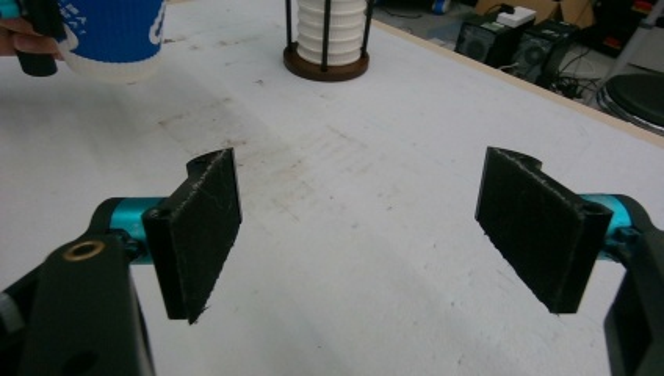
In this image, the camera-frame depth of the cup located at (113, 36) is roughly 0.200m.
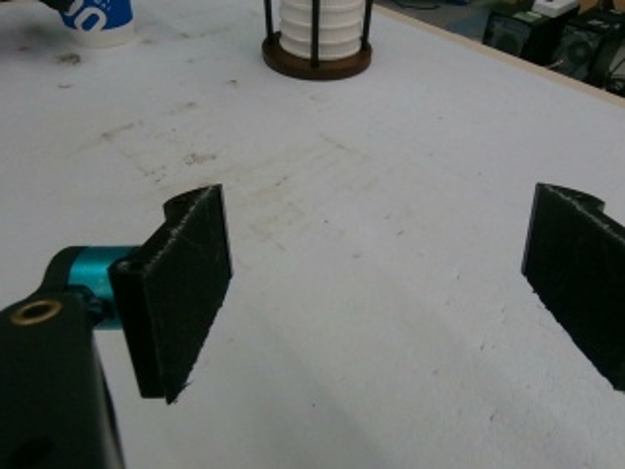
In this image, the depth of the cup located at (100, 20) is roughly 0.405m.
